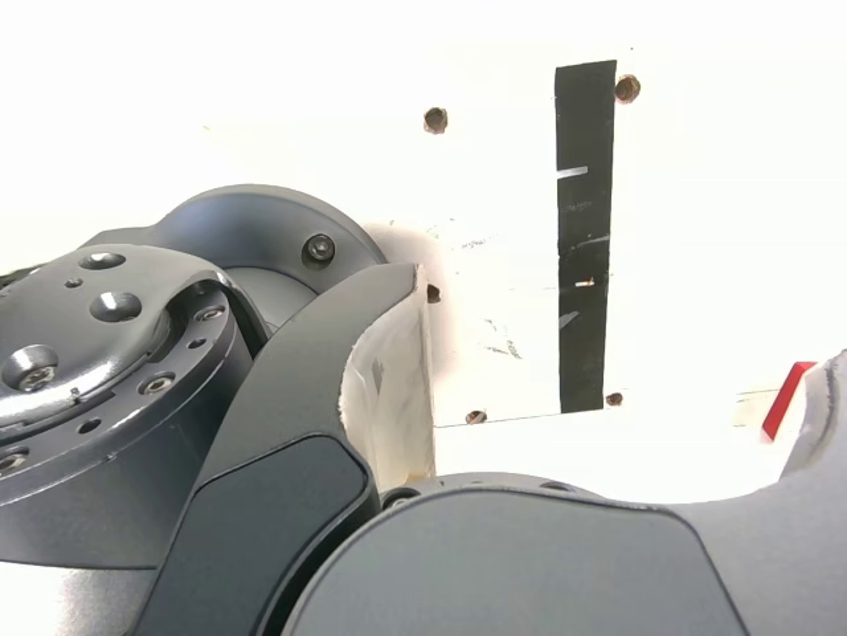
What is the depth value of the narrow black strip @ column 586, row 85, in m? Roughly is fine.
0.17 metres
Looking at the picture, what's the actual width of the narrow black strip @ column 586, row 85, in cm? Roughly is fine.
2 centimetres
